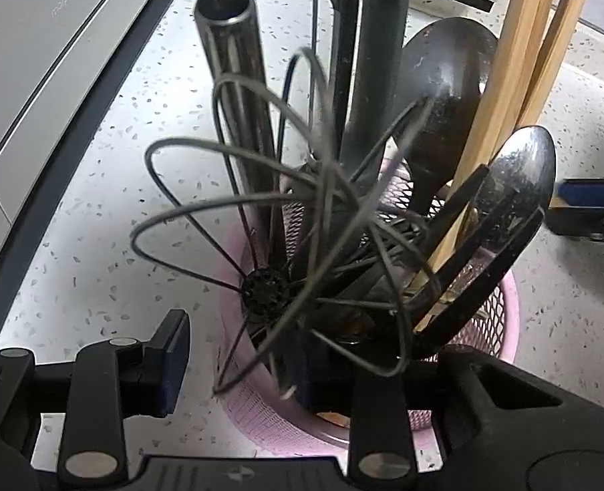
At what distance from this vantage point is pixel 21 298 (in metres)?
0.208

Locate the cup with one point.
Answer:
(501, 310)

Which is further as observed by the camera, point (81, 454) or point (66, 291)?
point (66, 291)

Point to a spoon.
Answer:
(517, 183)

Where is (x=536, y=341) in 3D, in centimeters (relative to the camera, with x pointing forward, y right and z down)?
(25.6, 13.3, 5.5)

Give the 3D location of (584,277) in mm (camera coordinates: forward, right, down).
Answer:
(285, 183, 24)

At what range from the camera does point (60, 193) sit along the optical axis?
0.766 ft

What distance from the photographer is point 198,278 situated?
9.12 inches

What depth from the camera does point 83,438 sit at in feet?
0.213

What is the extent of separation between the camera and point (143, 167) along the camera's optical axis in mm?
253

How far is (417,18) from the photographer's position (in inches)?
14.47

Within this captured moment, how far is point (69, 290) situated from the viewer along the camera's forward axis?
21.5 cm

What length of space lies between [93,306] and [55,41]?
0.122 metres

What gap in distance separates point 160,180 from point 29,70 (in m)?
0.092

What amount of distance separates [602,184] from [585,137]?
0.346ft

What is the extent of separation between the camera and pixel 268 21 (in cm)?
32.8

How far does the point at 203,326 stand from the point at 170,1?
0.237 meters

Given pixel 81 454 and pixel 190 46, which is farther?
pixel 190 46

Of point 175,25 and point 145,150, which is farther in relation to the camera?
point 175,25

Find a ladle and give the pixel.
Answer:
[445, 89]
